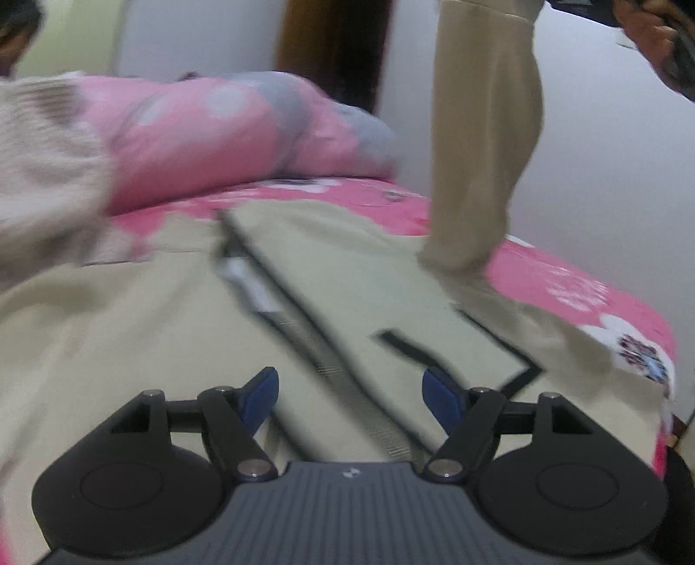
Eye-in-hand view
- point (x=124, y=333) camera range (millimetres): 193
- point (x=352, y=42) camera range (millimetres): 1784
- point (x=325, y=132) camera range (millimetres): 731
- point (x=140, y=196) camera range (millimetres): 428
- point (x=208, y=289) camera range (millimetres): 265
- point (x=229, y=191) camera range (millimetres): 557
